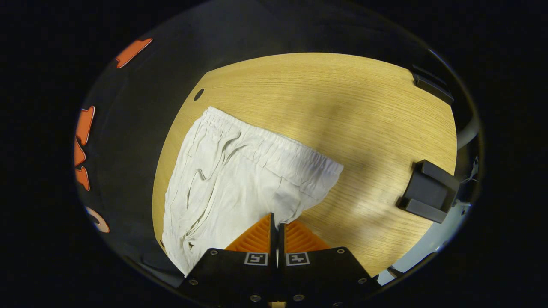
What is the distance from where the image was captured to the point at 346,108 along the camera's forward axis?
5.48 inches

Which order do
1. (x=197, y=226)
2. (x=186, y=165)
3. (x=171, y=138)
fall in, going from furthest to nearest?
(x=171, y=138) → (x=186, y=165) → (x=197, y=226)

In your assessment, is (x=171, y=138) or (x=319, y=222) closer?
(x=319, y=222)

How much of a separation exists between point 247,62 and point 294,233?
0.432 m

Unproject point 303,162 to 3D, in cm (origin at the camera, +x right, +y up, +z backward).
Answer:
(3.0, -0.6, -13.9)

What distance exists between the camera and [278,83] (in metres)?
0.204

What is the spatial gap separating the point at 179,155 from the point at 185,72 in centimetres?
42.9

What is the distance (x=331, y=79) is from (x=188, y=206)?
14.53 inches

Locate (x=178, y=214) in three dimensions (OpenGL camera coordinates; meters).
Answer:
(-0.233, -0.156, -0.245)

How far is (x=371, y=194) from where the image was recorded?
0.106 meters

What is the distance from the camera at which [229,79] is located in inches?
11.84

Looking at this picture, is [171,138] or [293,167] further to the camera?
[171,138]

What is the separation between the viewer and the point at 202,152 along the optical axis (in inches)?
9.59

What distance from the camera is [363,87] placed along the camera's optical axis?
0.132 m

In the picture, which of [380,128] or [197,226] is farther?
[197,226]

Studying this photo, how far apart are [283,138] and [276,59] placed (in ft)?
0.758

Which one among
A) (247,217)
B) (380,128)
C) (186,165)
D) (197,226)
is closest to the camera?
(380,128)

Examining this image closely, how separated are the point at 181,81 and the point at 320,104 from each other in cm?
57.8

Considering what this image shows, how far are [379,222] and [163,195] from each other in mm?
564

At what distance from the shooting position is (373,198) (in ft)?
0.339

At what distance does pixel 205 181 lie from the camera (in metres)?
0.216

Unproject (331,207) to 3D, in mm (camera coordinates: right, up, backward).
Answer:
(57, -57, -122)

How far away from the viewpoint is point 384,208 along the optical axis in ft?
0.307
